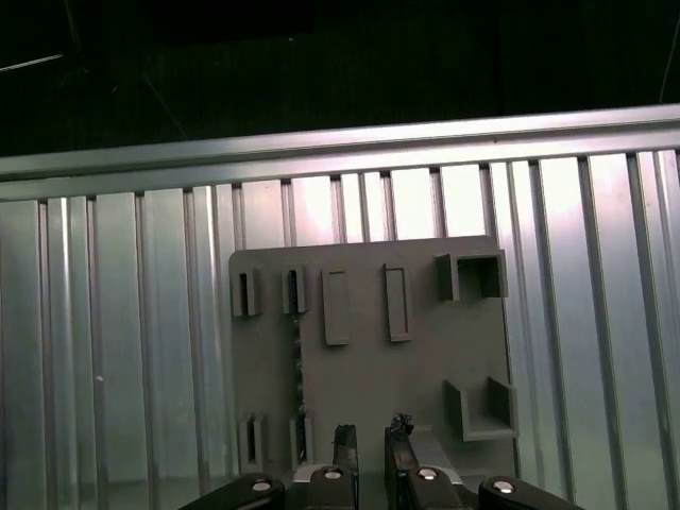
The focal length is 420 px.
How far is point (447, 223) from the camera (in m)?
0.332
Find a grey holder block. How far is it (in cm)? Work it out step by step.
Position in the image: (482, 409)
Edges: (448, 412), (516, 406)
Span in the image = √((516 - 448)² + (412 - 406)²) = 68 px
Actual span ≈ 4.8 cm
Distance from the camera = focal length × actual span / span in the image = 420 × 4.8 / 68 = 29.6 cm
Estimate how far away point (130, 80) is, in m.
1.138
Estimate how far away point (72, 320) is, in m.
0.329
